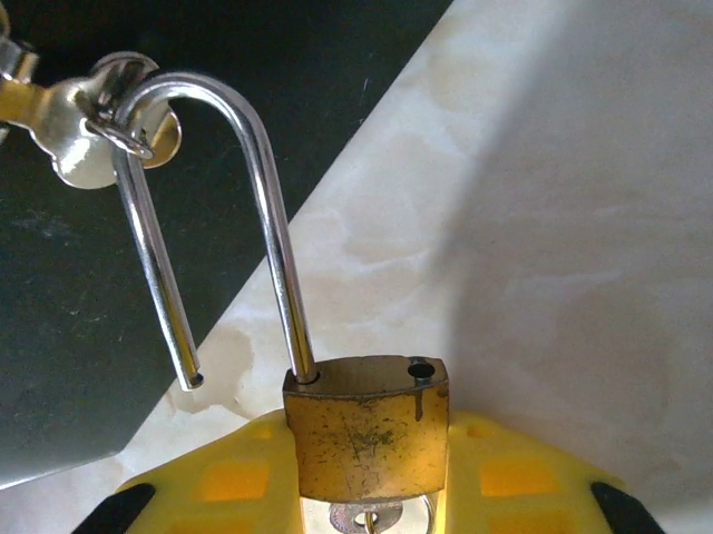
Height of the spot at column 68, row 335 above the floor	0.038 m.
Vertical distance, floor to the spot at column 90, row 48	0.060 m.
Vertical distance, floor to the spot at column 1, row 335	0.051 m.
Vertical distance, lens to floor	0.096 m.
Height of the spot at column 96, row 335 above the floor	0.032 m.
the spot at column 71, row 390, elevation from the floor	0.030 m.
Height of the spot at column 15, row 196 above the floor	0.059 m.
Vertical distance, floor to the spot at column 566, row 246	0.000 m.
